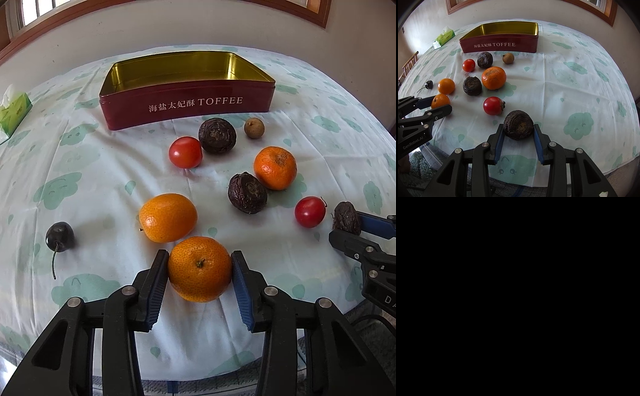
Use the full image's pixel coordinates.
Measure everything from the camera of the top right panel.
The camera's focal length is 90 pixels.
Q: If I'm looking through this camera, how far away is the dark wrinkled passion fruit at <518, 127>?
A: The depth is 10.6cm.
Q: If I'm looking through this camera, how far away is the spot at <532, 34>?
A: The depth is 29.0cm.
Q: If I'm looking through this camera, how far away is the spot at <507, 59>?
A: The depth is 18.0cm.
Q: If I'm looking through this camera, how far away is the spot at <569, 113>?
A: The depth is 13.7cm.
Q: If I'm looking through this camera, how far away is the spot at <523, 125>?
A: The depth is 10.8cm.
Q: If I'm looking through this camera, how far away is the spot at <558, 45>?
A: The depth is 24.7cm.
